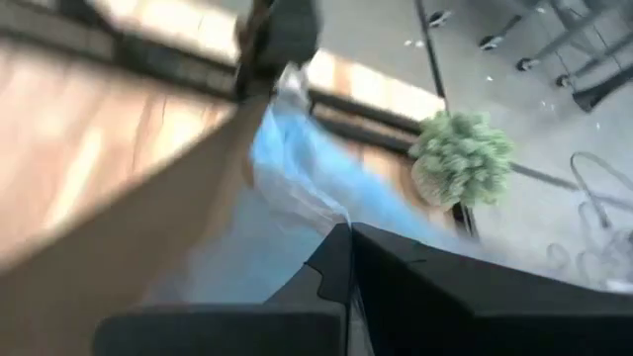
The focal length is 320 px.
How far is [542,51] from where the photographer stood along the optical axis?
2.776 meters

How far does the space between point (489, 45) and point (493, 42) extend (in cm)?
4.0

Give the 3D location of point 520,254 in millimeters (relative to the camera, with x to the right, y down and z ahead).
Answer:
(1112, 411, 1737)

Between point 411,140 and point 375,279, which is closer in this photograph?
point 375,279

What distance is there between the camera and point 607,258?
2034 millimetres

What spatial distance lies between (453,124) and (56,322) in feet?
1.661

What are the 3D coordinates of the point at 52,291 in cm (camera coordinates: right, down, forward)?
(-23.6, 10.0, 28.2)

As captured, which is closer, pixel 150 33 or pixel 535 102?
pixel 150 33

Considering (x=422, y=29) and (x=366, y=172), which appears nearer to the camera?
(x=366, y=172)

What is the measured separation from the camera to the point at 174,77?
0.421 m

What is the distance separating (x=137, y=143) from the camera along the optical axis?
381mm

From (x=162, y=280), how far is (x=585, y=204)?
2.809 m

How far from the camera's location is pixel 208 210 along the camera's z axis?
367 millimetres

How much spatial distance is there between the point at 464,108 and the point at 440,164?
6.592 ft

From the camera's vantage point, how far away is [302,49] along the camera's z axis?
0.369 metres

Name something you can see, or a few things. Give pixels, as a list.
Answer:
- blue bag [296,188]

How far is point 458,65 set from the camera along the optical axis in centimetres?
243.1

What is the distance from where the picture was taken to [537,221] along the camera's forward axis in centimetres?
193.7
